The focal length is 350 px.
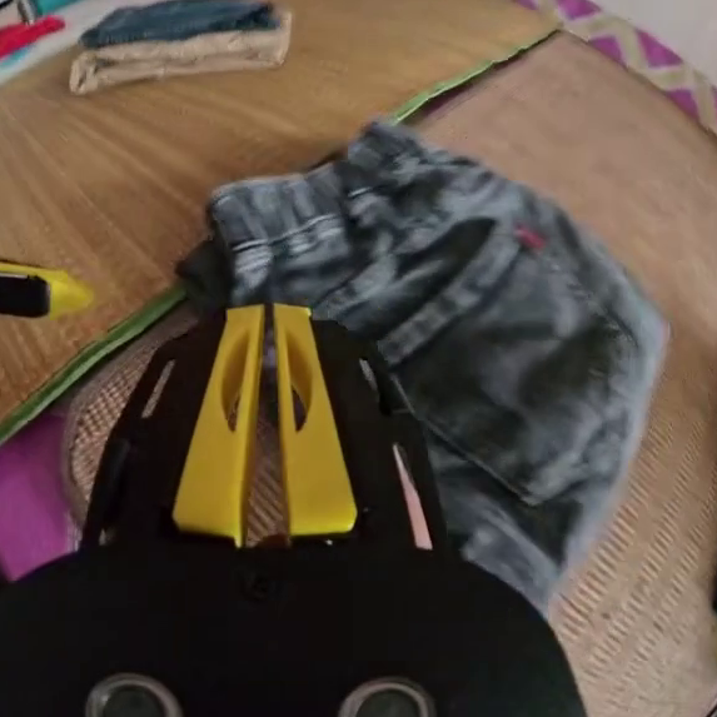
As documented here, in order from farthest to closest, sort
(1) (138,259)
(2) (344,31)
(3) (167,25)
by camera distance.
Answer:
(2) (344,31) > (3) (167,25) > (1) (138,259)

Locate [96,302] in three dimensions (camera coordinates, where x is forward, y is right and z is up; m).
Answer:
(0.266, -0.239, 0.048)

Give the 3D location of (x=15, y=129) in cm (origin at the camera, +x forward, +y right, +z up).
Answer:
(35.1, -60.5, 41.0)

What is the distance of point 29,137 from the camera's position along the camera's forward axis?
344 millimetres

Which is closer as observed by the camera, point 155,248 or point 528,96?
point 155,248

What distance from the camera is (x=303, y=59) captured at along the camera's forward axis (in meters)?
0.49

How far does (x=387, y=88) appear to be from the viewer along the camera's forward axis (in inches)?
18.56

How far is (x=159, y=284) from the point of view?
284 mm

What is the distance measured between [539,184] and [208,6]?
27.32 inches

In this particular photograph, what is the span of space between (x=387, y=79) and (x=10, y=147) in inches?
26.32

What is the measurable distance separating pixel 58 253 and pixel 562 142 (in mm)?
765

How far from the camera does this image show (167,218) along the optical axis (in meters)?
0.31

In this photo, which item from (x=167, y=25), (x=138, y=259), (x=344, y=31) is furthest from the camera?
(x=344, y=31)

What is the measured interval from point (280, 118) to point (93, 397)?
0.41m

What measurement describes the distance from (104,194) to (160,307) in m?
0.19

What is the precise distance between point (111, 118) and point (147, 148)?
13.8 cm

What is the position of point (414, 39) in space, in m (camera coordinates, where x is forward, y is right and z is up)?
(0.596, 0.170, 0.685)

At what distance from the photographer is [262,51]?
0.45 metres

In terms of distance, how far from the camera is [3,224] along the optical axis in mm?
276

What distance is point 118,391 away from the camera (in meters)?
0.25

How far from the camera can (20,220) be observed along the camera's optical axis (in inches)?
11.12

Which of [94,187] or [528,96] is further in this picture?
[528,96]

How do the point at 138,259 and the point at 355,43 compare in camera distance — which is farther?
the point at 355,43
